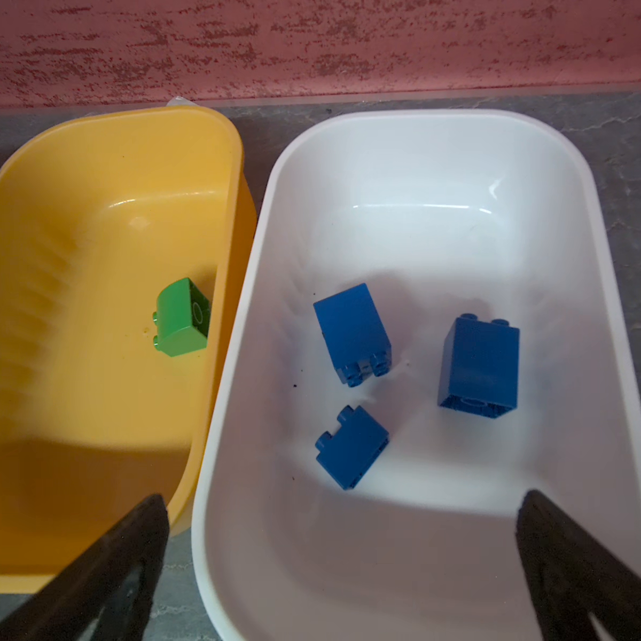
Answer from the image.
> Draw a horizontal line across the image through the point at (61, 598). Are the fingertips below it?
No.
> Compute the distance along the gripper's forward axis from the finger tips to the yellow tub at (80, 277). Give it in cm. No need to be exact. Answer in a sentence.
Only counting the approach direction, the yellow tub at (80, 277) is forward of the fingertip plane by 19 cm.
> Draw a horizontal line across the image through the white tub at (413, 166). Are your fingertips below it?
Yes.
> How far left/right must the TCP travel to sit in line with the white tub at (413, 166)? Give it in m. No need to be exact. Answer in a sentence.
The left/right gap between the gripper fingers and the white tub at (413, 166) measures 0.05 m right.
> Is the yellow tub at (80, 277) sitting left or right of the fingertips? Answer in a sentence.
Measured against the claw, the yellow tub at (80, 277) lies left.
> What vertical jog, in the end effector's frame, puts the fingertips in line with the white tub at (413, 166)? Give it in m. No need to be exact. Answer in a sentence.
The gripper's vertical error to the white tub at (413, 166), expressed in its own frame, is 0.06 m up.
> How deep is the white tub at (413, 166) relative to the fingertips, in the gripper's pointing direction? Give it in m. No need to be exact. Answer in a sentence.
The axial distance from the jaws to the white tub at (413, 166) is 0.18 m.
